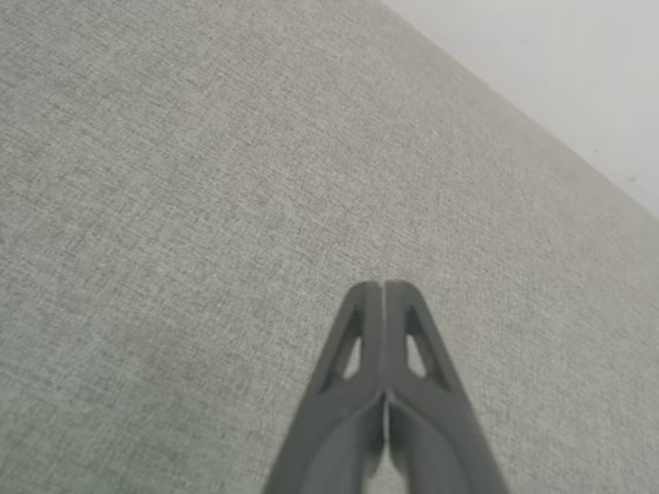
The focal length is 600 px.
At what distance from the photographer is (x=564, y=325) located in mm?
281

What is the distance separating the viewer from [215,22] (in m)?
0.27

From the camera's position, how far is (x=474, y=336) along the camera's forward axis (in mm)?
243

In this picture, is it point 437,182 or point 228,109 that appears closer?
point 228,109

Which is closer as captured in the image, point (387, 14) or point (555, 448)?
point (555, 448)

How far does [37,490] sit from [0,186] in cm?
8.4

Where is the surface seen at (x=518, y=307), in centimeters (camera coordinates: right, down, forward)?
(8.6, 2.8, 26.9)

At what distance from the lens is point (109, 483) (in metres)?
0.15

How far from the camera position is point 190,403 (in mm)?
174

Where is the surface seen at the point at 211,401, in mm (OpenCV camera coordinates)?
(-33, 43, 177)

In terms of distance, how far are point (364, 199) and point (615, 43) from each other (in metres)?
0.47

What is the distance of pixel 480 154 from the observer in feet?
1.09

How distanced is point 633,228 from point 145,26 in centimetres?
34.3

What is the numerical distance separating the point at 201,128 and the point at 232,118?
0.01 metres

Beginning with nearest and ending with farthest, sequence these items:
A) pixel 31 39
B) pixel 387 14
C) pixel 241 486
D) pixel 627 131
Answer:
pixel 241 486, pixel 31 39, pixel 387 14, pixel 627 131

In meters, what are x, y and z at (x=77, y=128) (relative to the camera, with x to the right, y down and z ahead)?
(-0.082, -0.039, 0.199)

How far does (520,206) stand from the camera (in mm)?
324

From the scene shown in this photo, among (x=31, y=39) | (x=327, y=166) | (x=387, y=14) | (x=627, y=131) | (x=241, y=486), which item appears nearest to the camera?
(x=241, y=486)

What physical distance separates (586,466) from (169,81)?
0.742 ft

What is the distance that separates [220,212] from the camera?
21.0 cm

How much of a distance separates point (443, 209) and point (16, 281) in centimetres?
17.9

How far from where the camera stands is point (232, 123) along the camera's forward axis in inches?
9.29
